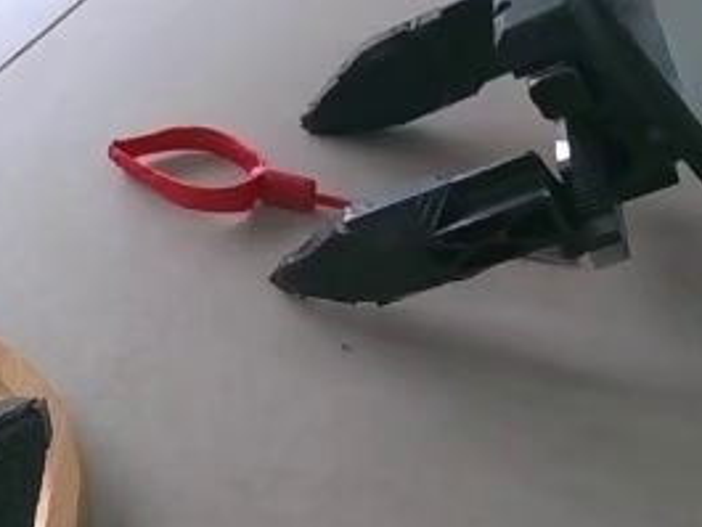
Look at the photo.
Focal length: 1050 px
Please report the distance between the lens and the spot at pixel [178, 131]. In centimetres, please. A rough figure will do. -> about 33 centimetres
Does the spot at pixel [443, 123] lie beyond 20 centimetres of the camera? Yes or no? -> yes
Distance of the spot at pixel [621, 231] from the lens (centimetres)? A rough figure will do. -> about 24 centimetres
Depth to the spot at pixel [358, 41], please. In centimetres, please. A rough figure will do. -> about 37 centimetres
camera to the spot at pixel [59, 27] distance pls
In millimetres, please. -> about 378 millimetres
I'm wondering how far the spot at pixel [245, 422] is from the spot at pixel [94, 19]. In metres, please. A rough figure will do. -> about 0.20 metres
